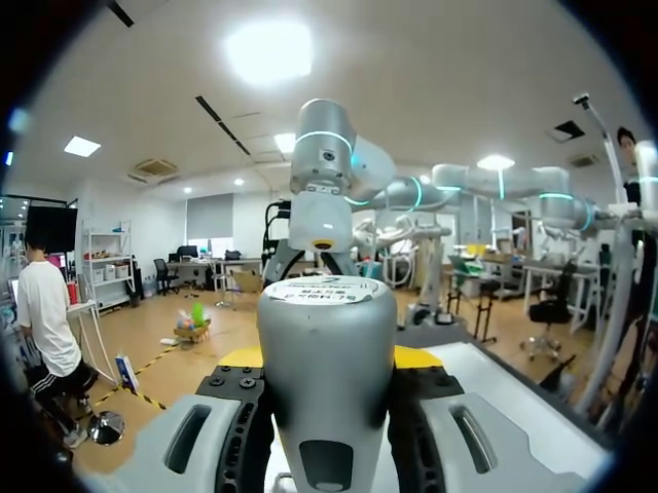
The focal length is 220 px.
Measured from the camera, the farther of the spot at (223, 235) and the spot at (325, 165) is the spot at (223, 235).
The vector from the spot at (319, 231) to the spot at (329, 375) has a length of 0.21 m.
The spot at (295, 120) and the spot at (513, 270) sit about 4.68 m from each other.
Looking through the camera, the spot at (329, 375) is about 0.06 m away.
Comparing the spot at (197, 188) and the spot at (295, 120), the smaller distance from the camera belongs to the spot at (295, 120).
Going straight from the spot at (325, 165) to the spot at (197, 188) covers 5.24 m.
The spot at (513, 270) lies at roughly 3.30 m from the camera.
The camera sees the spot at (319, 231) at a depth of 0.26 m.
